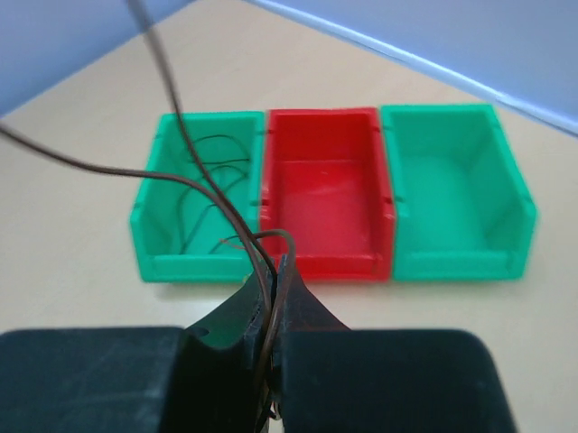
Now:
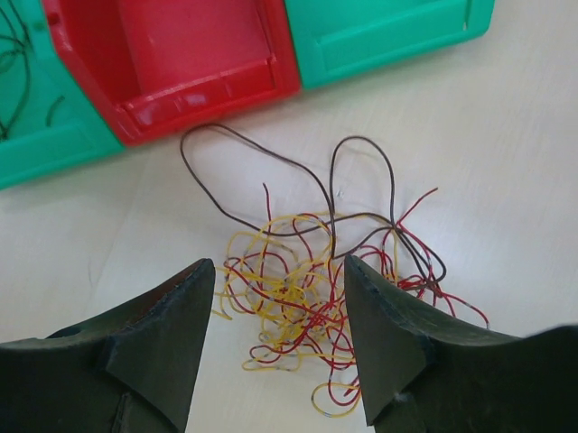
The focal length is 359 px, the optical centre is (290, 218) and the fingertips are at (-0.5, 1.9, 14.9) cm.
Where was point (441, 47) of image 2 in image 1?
[491, 279]
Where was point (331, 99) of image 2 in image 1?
[410, 292]
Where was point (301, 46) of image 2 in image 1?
[399, 254]
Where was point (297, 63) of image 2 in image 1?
[392, 263]
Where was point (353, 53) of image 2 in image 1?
[432, 267]
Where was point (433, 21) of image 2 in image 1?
[485, 262]
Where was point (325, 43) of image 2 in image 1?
[415, 257]
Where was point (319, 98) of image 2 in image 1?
[401, 289]
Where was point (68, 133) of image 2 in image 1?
[234, 261]
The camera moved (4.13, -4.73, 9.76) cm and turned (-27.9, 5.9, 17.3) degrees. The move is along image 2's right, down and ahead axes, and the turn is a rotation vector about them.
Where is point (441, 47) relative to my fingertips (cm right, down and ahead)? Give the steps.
Match in image 1: (491, 279)
Lens distortion: small
Without the rotation = (491, 279) rotated by (27.9, -5.9, -17.3) degrees = (440, 43)
Shift in y = 43 - 47 = -4 px, too small to triangulate
Estimated depth ≈ 23.1 cm
Right of the camera ≈ 9.8 cm
Down from the camera ≈ -11.2 cm
From the fingertips = (right, down, depth) - fingertips = (9.8, -11.2, 23.1) - (-0.5, 1.9, 14.9) = (10.3, -13.1, 8.2) cm
Between the fingers? no
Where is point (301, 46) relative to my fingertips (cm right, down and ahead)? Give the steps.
Match in image 1: (399, 254)
Lens distortion: small
Without the rotation = (399, 254) rotated by (27.9, -5.9, -17.3) degrees = (346, 44)
Shift in x = 346 - 301 = 45 px
Pixels from centre = 346 - 290 = 56 px
Depth = (focal length * move right - pixels from centre * move ahead) / shift = (359 * 4.13 - 56 * 9.76) / 45 = (1482.67 - 546.56) / 45 = 936.11 / 45 = 20.8 cm
Right of the camera ≈ 0.6 cm
Down from the camera ≈ -10.1 cm
From the fingertips = (right, down, depth) - fingertips = (0.6, -10.1, 20.8) - (-0.5, 1.9, 14.9) = (1.1, -12.0, 5.9) cm
Between the fingers? no
